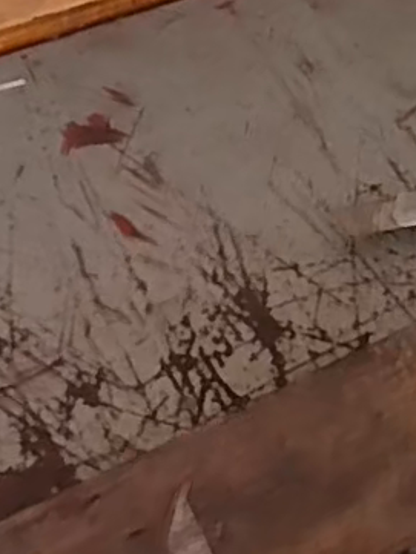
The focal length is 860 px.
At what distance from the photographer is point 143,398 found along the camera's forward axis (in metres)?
0.383

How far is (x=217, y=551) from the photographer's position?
0.307m

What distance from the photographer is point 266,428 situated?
1.055 ft

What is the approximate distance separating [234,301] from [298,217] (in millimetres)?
55

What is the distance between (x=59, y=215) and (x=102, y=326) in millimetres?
64

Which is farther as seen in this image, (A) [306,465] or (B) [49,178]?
(B) [49,178]

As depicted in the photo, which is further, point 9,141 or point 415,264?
point 9,141

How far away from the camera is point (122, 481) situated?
0.317m

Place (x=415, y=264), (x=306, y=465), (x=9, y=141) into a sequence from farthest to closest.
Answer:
1. (x=9, y=141)
2. (x=415, y=264)
3. (x=306, y=465)

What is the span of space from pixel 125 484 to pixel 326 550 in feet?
0.240

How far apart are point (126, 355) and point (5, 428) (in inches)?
2.26

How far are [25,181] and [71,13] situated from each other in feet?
0.367

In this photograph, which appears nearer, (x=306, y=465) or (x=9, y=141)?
(x=306, y=465)

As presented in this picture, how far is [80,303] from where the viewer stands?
1.335 ft

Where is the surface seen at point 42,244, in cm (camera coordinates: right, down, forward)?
(-7.8, -1.6, 42.2)

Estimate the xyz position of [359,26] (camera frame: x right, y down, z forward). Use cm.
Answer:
(8.8, -14.5, 48.2)

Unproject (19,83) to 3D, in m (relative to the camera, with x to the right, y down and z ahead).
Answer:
(-0.102, -0.105, 0.472)

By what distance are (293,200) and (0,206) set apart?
0.471 ft

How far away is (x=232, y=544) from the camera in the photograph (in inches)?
12.12

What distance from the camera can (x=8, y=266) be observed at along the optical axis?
418 mm

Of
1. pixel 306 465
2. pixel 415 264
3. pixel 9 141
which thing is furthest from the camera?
pixel 9 141

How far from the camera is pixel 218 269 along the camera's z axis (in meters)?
0.412

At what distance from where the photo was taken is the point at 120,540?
0.309 m
